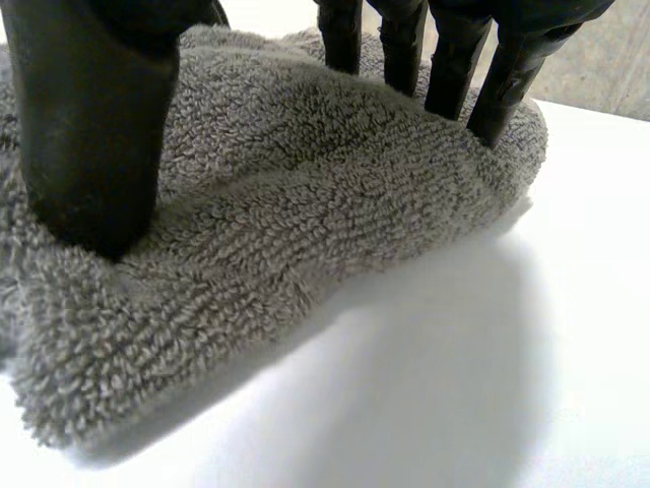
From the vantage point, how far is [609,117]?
0.490 metres

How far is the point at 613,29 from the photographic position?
50.2 cm

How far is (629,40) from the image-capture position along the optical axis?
0.494 metres

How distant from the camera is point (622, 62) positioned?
50.5 centimetres

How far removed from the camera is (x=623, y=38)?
49.7 cm

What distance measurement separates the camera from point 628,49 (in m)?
0.497

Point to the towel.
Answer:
(283, 224)

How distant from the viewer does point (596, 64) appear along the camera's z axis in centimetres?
52.4

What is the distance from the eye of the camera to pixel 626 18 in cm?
49.1
